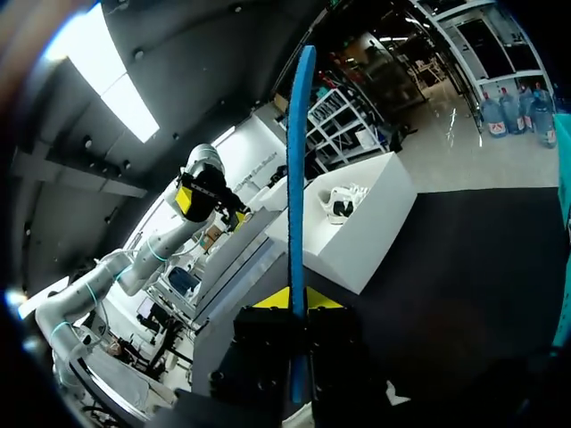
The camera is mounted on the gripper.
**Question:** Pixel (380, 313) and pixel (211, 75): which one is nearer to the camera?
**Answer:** The closer one is pixel (380, 313).

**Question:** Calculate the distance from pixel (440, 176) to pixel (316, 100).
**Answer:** They're about 2.63 meters apart.

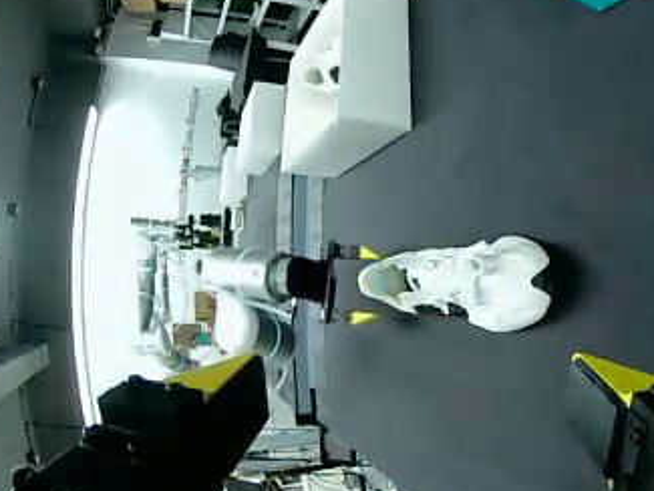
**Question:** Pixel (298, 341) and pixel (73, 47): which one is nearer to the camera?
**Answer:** The closer one is pixel (298, 341).

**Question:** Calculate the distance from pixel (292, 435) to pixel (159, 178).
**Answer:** They're about 3.43 meters apart.

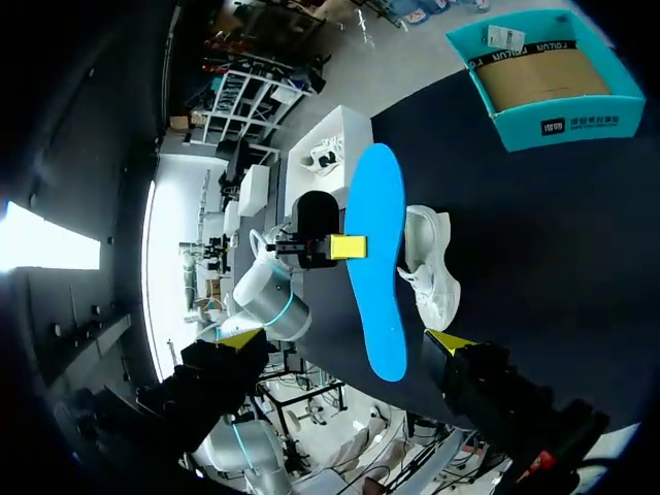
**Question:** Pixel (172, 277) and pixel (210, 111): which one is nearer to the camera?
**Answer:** The closer one is pixel (210, 111).

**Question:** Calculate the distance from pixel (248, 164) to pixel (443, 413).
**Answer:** They're about 4.01 meters apart.

